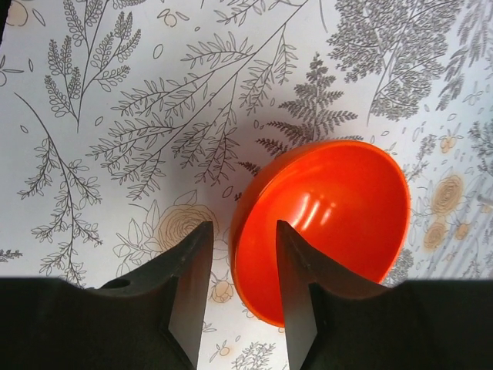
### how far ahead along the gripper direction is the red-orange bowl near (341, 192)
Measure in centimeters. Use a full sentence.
Only counting the approach direction, the red-orange bowl near (341, 192) is forward of the fingertip plane by 4.0 centimeters.

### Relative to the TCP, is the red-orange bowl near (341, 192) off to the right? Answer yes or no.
yes

